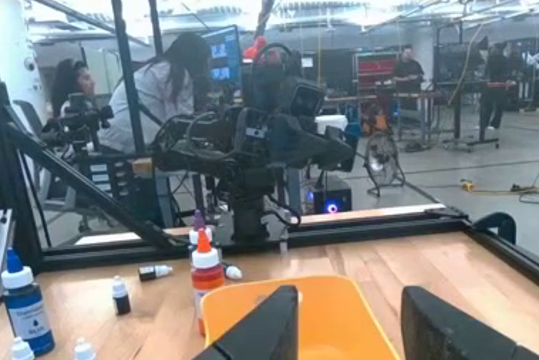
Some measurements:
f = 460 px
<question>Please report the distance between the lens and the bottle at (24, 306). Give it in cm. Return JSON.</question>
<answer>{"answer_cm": 46.9}</answer>
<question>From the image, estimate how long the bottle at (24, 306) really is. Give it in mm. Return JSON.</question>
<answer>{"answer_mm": 115}</answer>
